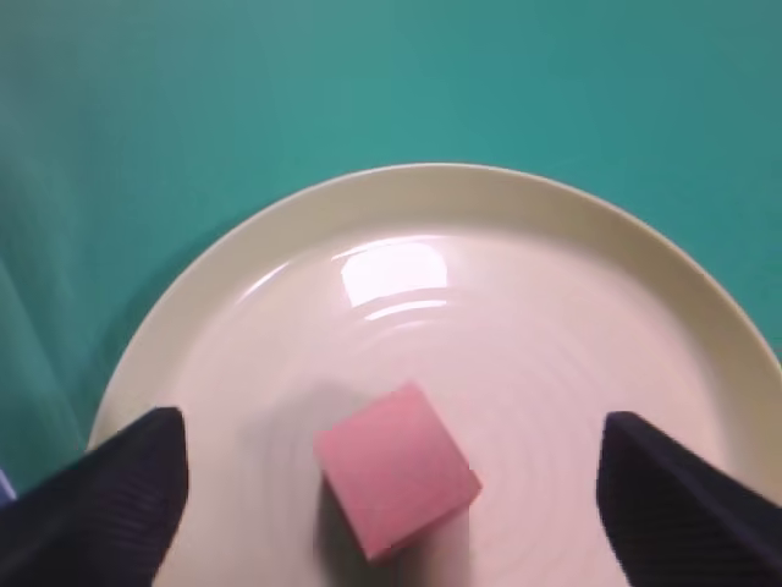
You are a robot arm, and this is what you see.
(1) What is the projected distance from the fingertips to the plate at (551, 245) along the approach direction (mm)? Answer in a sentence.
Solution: The forward distance from the fingertips along the gripper's axis to the plate at (551, 245) is 89 mm.
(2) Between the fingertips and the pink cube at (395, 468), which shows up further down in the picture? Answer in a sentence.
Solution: The pink cube at (395, 468) is further down in the picture.
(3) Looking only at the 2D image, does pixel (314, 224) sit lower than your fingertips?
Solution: No.
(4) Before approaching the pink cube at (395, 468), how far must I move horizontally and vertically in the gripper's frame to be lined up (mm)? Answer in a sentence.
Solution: To center the pink cube at (395, 468) on the tool axis, the gripper moves 2 mm to the right and 26 mm down.
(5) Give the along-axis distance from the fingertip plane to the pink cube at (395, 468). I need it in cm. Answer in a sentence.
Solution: The approach-axis offset between the TCP and the pink cube at (395, 468) is 0.8 cm.
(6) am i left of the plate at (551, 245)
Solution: Yes.
